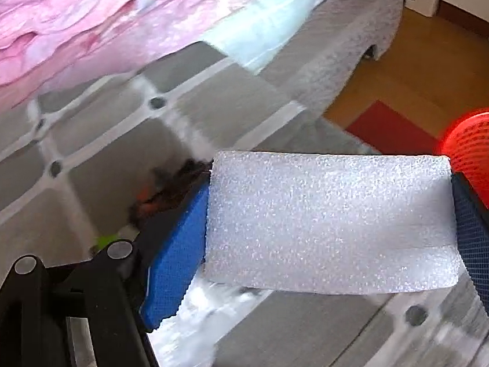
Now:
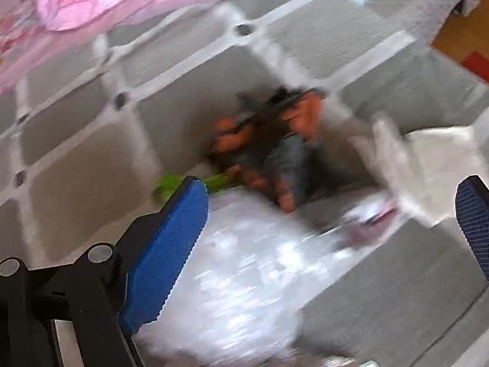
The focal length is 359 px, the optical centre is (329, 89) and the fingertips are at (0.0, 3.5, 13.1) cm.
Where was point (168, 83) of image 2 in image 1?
[95, 153]
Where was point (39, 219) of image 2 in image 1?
out of view
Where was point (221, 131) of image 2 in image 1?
[140, 200]
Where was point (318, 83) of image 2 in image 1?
[221, 153]
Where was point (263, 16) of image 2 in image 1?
[174, 89]
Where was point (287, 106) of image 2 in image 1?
[194, 176]
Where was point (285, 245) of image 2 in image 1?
[196, 290]
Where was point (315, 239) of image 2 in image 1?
[221, 284]
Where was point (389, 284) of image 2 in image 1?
[287, 320]
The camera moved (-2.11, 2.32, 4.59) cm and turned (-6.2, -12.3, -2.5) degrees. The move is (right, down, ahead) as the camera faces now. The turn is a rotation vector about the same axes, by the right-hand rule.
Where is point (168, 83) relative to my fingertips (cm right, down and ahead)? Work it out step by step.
In image 1: (95, 153)
Lens distortion: too large to triangulate
Estimated depth ≈ 27.7 cm
Right of the camera ≈ -13.4 cm
Down from the camera ≈ -0.5 cm
Offset = (right, down, depth) - fingertips = (-13.4, -0.5, 27.7) - (0.0, 3.5, 13.1) = (-13.4, -4.0, 14.6) cm
Would closing now pinch that exact spot? no
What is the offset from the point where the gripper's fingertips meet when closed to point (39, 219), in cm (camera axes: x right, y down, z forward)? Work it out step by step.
In image 1: out of view, so can't triangulate
Estimated depth ≈ 19.6 cm
Right of the camera ≈ -22.6 cm
Down from the camera ≈ 10.1 cm
Offset = (right, down, depth) - fingertips = (-22.6, 10.1, 19.6) - (0.0, 3.5, 13.1) = (-22.6, 6.6, 6.5) cm
Would closing now pinch that exact spot? no
